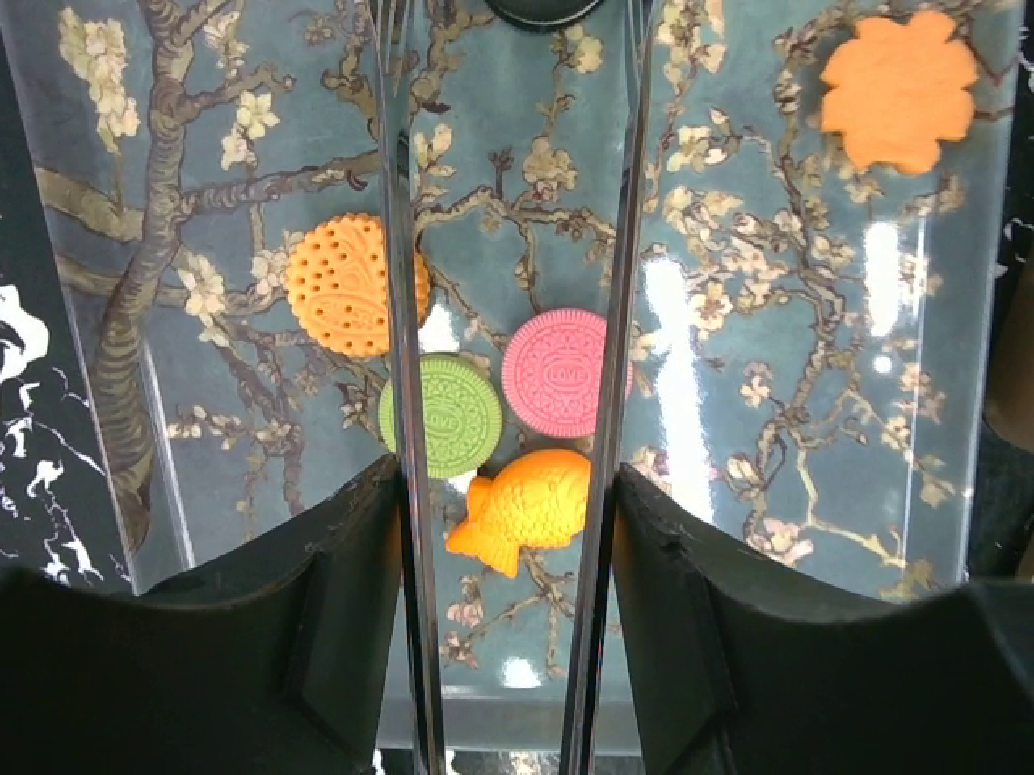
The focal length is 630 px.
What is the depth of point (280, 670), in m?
0.066
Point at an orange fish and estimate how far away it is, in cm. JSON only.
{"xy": [521, 509], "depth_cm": 21.6}
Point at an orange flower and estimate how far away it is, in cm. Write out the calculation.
Location: (899, 91)
Edge pixels: (827, 88), (974, 96)
Span in the image = sqrt((974 - 827)^2 + (96 - 88)^2) = 147 px
True span: about 4.0 cm
Depth = focal length * true span / span in the image = 630 * 4.0 / 147 = 17.1 cm
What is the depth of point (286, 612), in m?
0.068
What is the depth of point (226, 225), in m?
0.223
